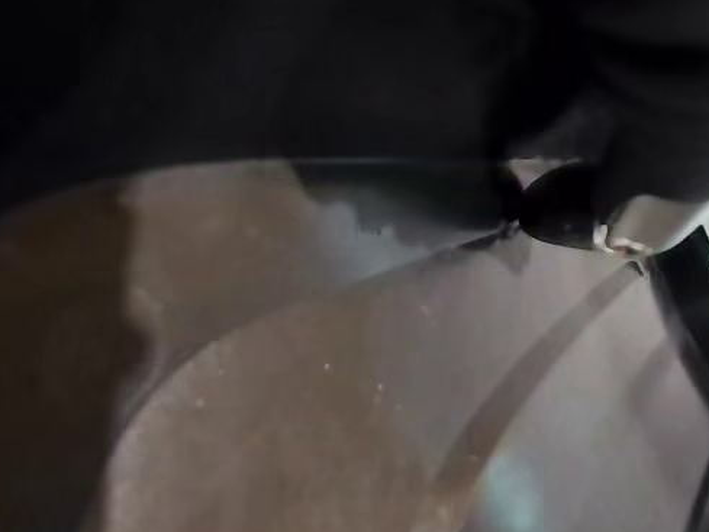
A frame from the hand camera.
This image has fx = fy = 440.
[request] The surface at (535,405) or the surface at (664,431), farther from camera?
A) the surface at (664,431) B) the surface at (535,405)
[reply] A
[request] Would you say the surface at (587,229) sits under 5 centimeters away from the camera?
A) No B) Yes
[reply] A
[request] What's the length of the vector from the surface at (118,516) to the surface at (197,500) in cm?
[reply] 1.0 centimeters
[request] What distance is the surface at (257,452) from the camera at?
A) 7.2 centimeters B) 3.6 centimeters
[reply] A
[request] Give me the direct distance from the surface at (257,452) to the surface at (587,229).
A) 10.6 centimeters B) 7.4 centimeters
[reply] B
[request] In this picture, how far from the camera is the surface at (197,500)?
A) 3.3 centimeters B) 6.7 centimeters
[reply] B
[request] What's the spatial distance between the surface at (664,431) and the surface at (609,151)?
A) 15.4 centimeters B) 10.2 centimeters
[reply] B
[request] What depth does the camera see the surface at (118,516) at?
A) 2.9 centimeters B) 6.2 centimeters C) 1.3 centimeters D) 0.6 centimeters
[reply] B
